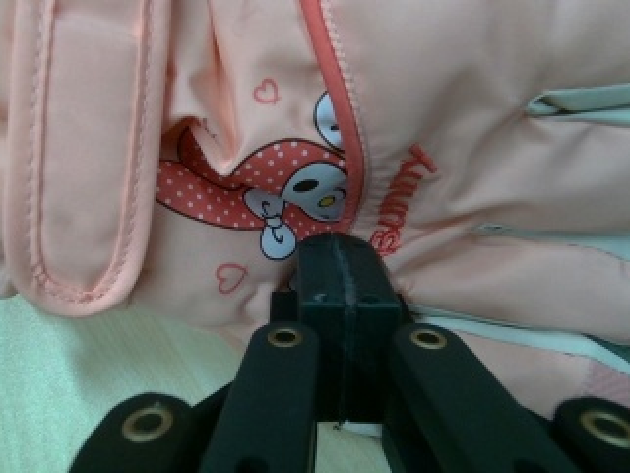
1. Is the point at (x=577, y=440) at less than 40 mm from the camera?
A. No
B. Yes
A
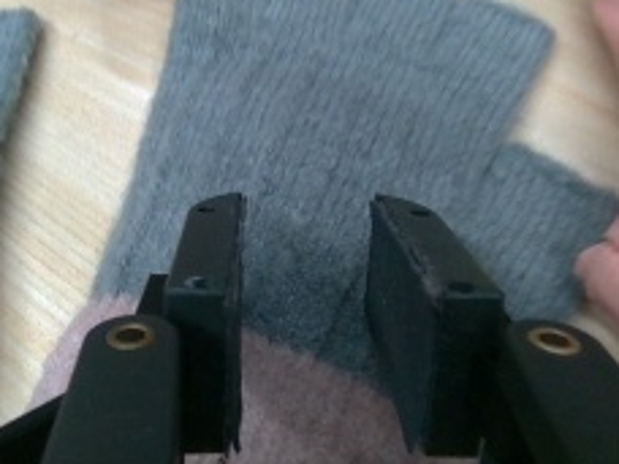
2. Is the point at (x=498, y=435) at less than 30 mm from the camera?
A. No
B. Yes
A
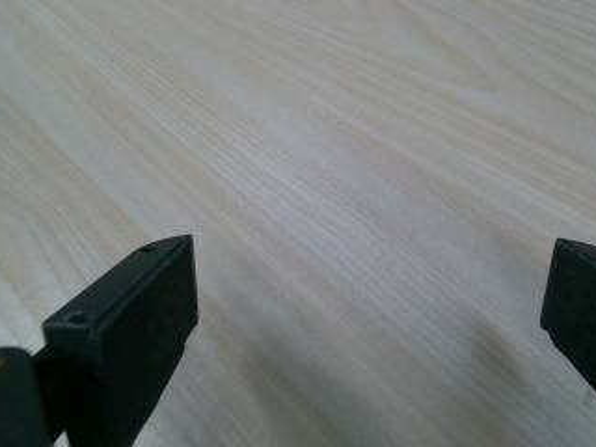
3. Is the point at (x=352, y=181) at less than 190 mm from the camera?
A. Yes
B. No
A
